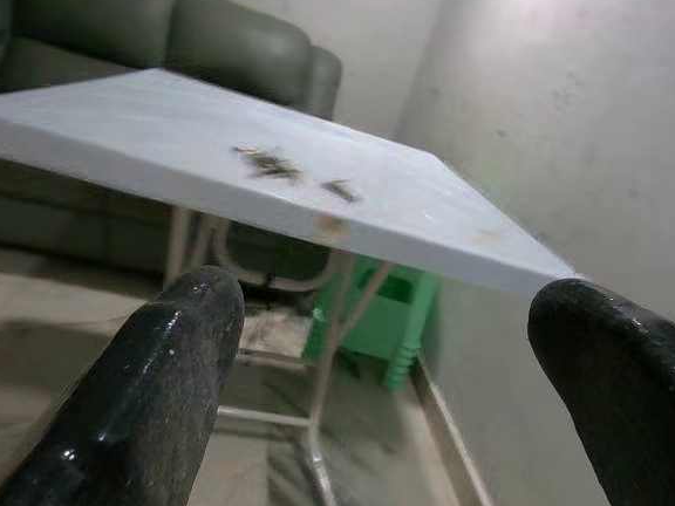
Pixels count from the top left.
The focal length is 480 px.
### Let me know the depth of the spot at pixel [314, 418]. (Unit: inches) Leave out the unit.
40.4

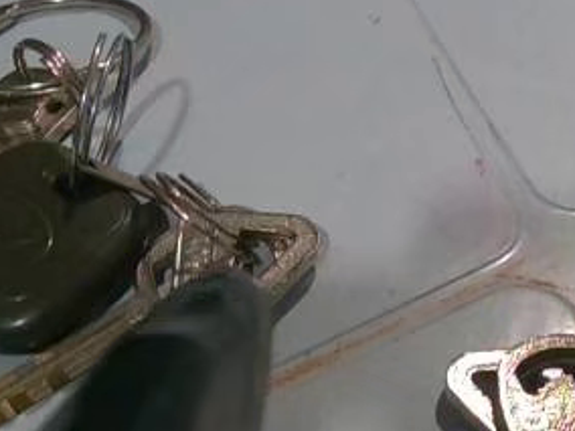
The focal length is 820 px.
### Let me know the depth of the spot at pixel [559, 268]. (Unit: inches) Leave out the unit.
4.9

